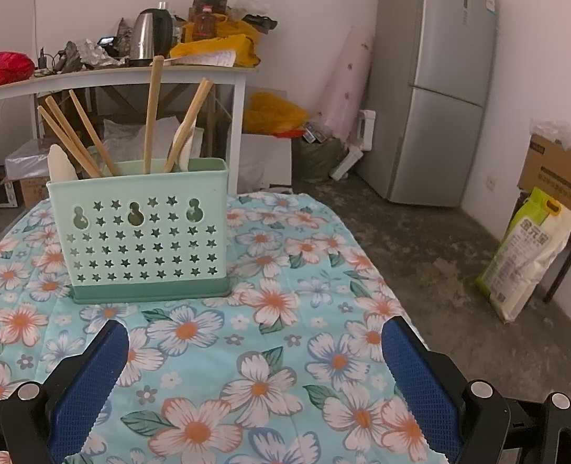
If I drew a straight line from the spot at (88, 168) to the spot at (358, 266), how long would it be, in m?
Answer:
approximately 0.363 m
If I drew a straight line from the spot at (511, 225) to the spot at (294, 165), how long would it be, in m?
Answer:
approximately 1.273 m
If I drew a straight line from the spot at (136, 257) to the spot at (469, 228), how long would it be, in m?
Answer:
approximately 2.030 m
